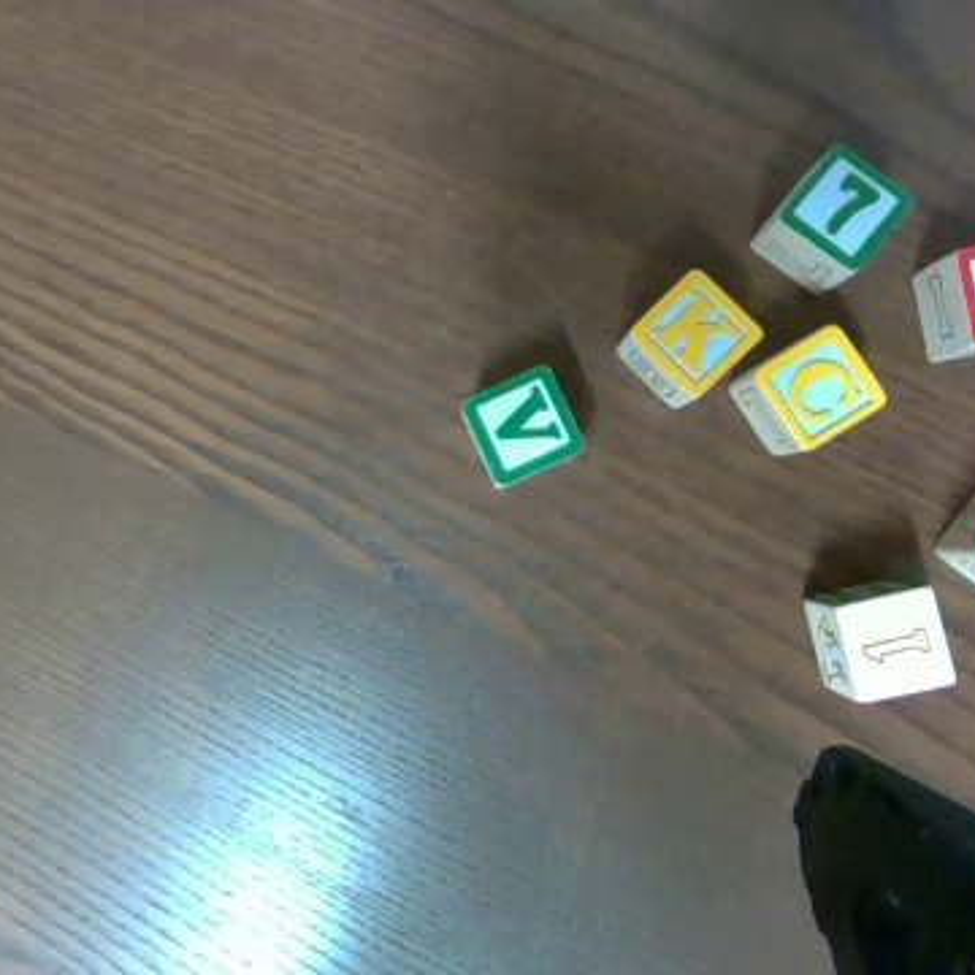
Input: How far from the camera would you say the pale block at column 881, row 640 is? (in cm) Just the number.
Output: 26.4
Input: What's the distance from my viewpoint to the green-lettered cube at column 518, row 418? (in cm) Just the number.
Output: 28.0
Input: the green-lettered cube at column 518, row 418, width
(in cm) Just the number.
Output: 3.1
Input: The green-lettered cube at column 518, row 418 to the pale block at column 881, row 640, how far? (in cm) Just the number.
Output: 12.8
